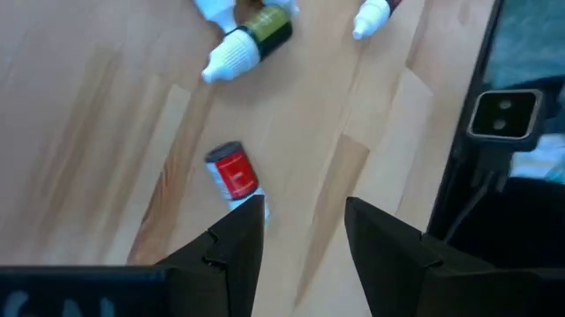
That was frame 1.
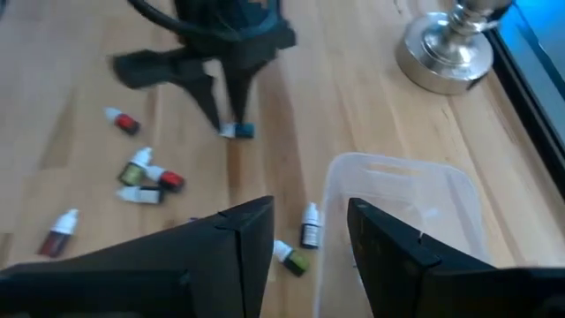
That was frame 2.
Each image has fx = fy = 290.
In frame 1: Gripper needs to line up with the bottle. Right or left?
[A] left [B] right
[A] left

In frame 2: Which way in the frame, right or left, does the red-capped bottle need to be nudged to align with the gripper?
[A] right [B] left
[A] right

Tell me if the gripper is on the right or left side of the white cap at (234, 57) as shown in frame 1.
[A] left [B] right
[B] right

